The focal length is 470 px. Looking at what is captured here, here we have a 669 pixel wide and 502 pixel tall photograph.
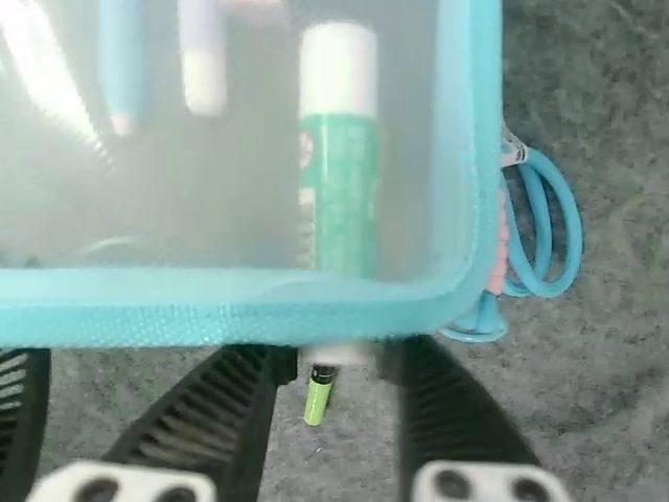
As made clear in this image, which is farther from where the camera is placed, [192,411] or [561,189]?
[561,189]

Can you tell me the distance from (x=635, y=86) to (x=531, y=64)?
0.128 ft

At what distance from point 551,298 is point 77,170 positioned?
19.7cm

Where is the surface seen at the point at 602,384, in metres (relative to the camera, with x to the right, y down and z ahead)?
(0.118, 0.061, 0.216)

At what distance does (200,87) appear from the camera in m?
0.167

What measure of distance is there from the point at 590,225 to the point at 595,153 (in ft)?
0.095

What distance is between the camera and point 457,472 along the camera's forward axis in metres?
0.076

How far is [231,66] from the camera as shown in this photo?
0.164 metres

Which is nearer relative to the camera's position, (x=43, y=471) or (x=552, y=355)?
(x=552, y=355)

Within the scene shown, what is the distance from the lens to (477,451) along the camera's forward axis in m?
0.083

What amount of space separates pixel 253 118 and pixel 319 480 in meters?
0.182

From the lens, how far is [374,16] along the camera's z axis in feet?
0.538

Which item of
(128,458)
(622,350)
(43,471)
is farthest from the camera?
(43,471)

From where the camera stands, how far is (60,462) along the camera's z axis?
9.66 inches

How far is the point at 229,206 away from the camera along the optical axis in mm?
175

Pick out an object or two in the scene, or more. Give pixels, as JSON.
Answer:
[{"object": "green glue stick", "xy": [337, 178]}]

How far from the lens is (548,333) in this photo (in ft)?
0.682

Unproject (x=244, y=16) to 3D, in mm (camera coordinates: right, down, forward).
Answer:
(-33, -78, 158)
